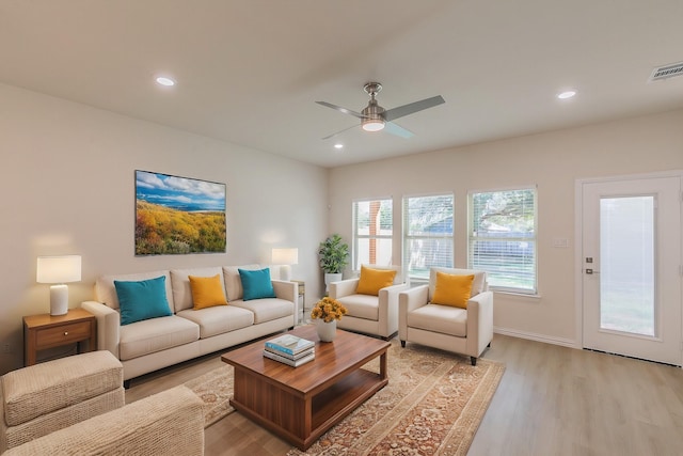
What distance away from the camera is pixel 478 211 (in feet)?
15.3

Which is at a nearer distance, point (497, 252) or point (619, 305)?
point (619, 305)

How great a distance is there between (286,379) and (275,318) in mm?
1987

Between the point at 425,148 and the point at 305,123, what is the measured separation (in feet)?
6.71

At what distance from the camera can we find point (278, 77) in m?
2.71

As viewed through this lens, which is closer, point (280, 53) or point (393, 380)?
point (280, 53)

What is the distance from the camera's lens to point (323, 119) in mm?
3645

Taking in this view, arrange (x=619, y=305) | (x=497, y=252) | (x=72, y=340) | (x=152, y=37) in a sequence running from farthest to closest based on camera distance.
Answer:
(x=497, y=252), (x=619, y=305), (x=72, y=340), (x=152, y=37)

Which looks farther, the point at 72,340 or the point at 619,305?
the point at 619,305

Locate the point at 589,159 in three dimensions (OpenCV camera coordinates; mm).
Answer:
(2963, -816, 3811)

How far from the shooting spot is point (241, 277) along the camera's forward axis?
4270mm

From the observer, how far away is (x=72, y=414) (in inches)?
75.9

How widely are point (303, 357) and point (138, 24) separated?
253cm

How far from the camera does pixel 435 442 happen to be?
212 centimetres

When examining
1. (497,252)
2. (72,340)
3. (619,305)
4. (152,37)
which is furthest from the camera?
(497,252)

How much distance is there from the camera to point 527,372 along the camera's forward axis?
3180mm

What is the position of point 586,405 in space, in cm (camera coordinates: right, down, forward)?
(197, 142, 256)

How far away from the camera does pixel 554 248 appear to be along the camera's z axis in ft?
13.2

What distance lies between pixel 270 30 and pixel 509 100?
2.37 metres

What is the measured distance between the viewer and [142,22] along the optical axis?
2.02 metres

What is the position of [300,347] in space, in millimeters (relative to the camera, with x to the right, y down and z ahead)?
(-315, 917, 2447)

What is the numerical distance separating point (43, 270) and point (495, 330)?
5.11m

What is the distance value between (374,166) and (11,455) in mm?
5317
